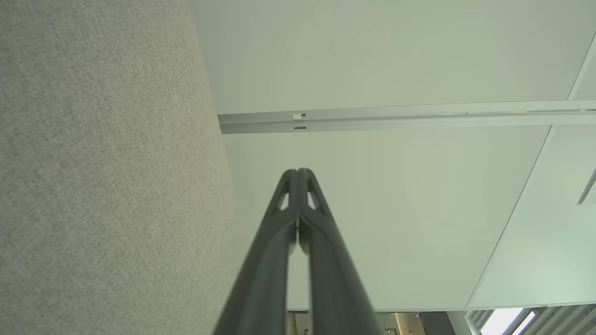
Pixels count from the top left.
- So how far away from us is the desk at column 74, row 165 in this picture (inches)? Round it.
= 6
- Find the distance between point column 559, row 24 and the camera. Answer in inches. Round it.
= 20
- Which is the more distant of point column 506, row 131 and point column 153, row 240?
= point column 506, row 131
- What depth does the camera see point column 30, row 1 at (inches)? Round it.
= 5
- From this vantage point, how far off is point column 472, row 69 (inches)? Round it.
= 23
- how far is the desk at column 74, row 165 from point column 255, row 114 in real life
Answer in inches. Round it.
= 22
